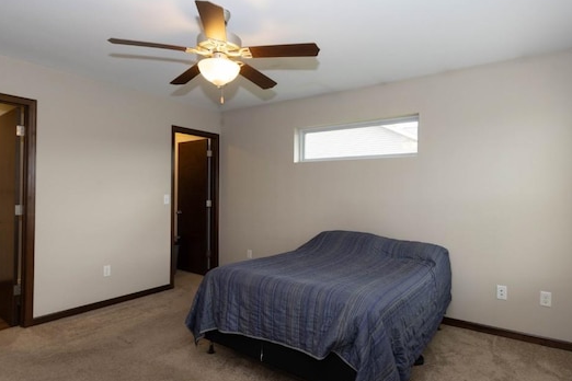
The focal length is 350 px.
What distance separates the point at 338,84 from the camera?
12.5ft

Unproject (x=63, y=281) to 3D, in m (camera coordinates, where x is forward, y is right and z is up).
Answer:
(3.32, -2.17, -0.89)

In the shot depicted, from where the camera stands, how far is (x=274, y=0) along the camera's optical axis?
218 centimetres

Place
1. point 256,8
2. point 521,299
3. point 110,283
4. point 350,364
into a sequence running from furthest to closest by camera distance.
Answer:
point 110,283 > point 521,299 > point 256,8 > point 350,364

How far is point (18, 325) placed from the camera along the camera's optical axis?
10.1 feet

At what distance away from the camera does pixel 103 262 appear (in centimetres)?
367

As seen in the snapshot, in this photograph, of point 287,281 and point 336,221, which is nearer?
point 287,281

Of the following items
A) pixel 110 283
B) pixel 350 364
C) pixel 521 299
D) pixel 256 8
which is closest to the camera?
pixel 350 364

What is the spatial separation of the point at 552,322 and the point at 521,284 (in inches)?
13.8

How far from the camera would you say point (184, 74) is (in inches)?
97.6

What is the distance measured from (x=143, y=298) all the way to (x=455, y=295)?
3307 millimetres

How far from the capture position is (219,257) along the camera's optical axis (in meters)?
5.02

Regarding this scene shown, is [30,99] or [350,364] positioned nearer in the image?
[350,364]

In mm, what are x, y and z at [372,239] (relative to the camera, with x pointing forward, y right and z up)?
(3463, 829, -477)

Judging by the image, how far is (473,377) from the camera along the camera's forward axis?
2400mm

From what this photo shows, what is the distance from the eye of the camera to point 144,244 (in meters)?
4.10

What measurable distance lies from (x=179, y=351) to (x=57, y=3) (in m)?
2.54

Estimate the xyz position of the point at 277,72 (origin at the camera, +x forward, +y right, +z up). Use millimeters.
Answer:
(3454, -84, 1130)

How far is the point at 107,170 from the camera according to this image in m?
3.73

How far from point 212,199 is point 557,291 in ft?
12.9

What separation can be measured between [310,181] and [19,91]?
3012 millimetres

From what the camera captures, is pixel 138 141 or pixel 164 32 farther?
pixel 138 141

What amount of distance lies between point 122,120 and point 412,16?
3.05 m
